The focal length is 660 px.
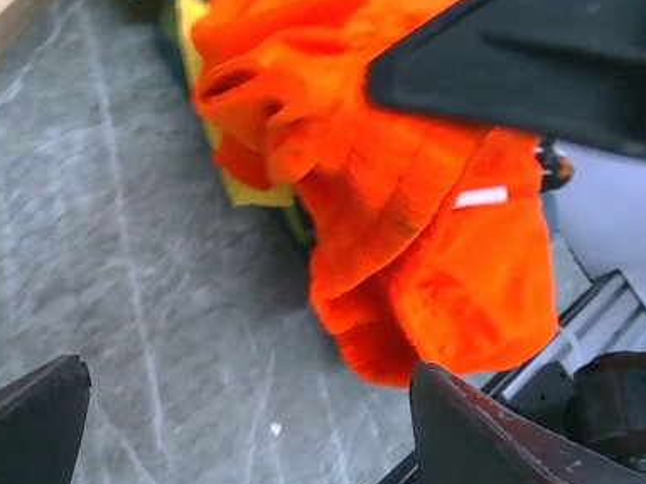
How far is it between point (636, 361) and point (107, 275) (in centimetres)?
35.0

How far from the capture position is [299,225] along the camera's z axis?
18.88 inches

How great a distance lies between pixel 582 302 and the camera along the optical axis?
0.695 m

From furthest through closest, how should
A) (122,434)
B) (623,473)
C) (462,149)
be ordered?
(122,434), (462,149), (623,473)

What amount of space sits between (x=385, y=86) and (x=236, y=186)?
24.3 cm

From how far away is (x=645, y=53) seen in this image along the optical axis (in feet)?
0.562

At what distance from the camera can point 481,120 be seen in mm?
191

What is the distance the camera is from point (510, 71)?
0.607 ft

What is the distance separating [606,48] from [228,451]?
1.046 ft

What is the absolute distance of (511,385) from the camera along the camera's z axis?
57.8 cm

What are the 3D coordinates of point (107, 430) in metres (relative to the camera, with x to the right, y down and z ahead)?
(-0.125, 0.109, 0.367)

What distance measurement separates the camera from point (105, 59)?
485 mm

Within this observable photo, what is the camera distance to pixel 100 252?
1.360ft

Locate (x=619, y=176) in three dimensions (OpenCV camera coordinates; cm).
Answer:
(30.8, -6.7, 71.7)

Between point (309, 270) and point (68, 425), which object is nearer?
point (68, 425)

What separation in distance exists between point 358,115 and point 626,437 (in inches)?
13.01

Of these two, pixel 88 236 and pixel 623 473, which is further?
pixel 88 236

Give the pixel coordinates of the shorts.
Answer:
[412,191]
